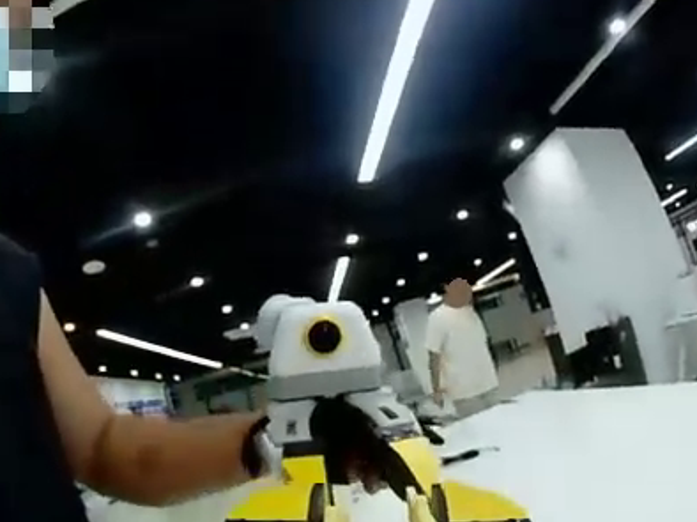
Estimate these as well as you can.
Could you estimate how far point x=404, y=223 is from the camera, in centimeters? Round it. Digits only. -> 411
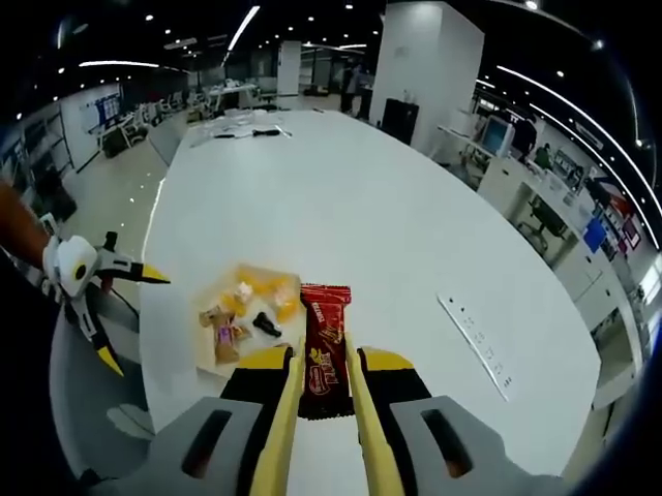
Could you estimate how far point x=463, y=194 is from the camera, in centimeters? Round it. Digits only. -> 73
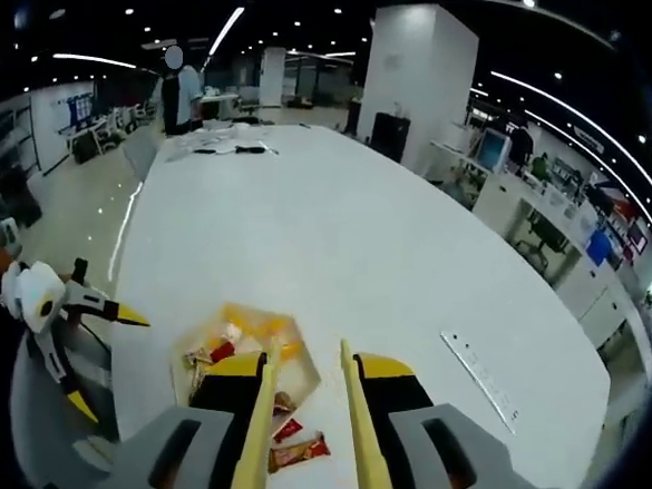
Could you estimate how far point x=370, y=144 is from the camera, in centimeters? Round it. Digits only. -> 259
